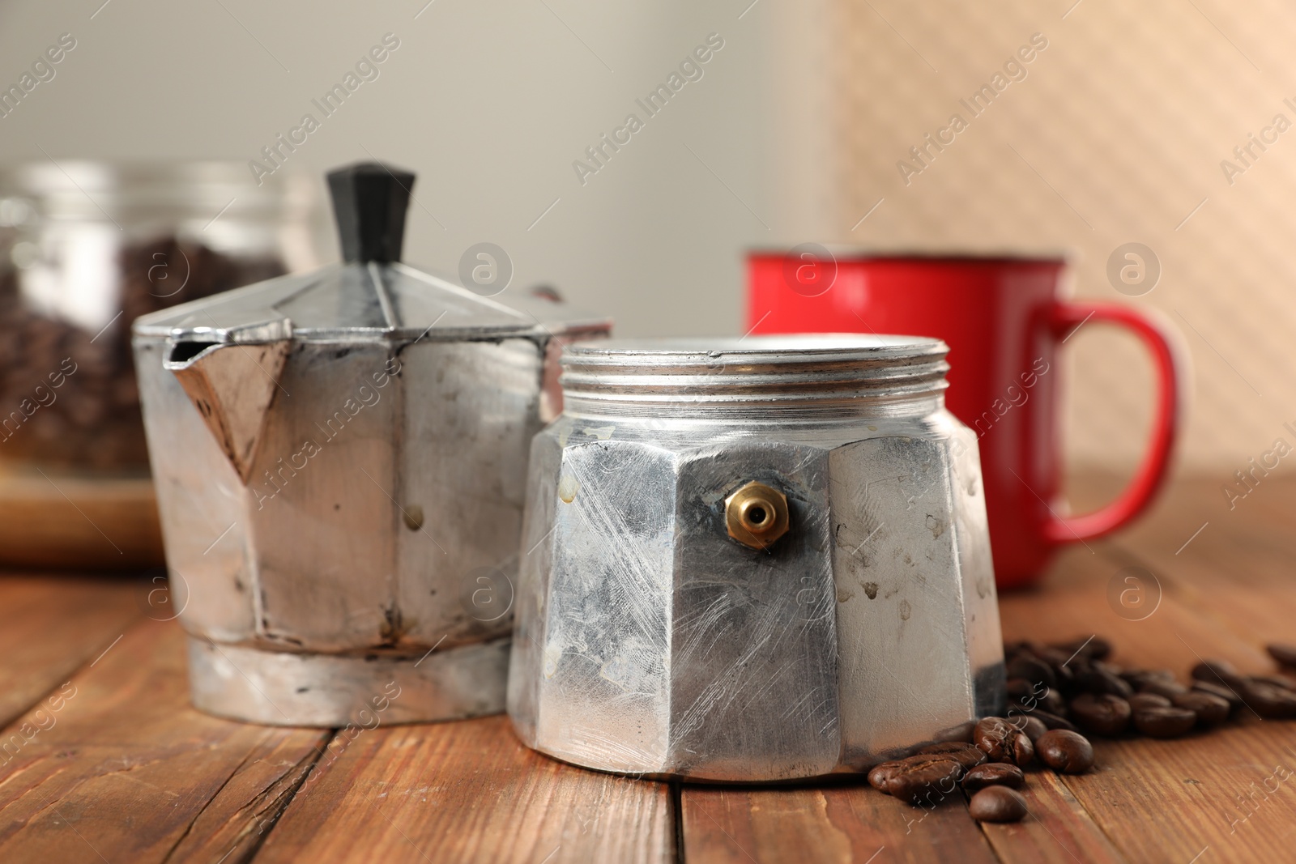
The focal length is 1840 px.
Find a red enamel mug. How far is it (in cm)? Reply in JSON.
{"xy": [984, 372], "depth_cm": 47.1}
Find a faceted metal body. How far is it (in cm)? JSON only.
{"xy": [730, 605], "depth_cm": 33.7}
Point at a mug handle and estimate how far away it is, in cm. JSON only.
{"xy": [1160, 420], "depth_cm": 47.3}
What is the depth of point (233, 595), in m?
0.375
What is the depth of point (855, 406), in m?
0.346
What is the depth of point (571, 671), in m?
0.349
